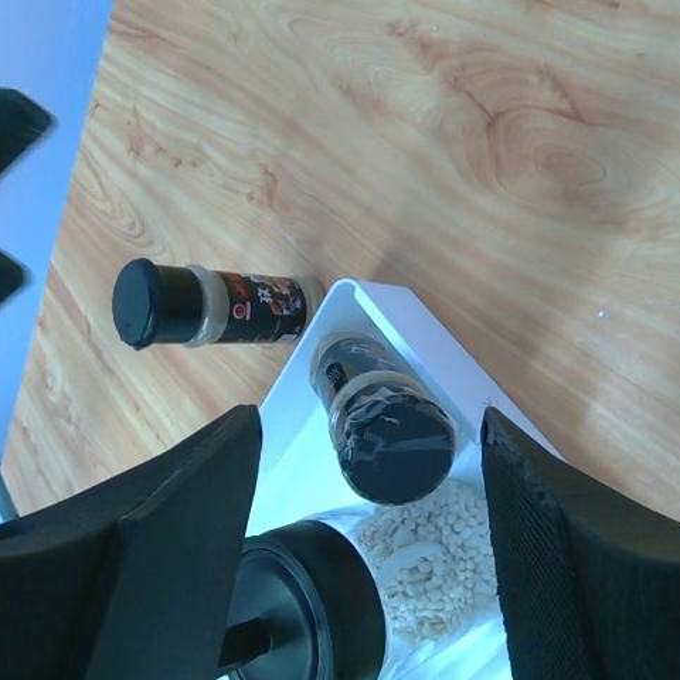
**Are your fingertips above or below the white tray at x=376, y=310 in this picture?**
below

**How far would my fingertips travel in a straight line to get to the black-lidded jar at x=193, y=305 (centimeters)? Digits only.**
15.8

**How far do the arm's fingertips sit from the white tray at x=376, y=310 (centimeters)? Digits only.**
11.9

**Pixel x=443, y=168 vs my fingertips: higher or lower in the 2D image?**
higher

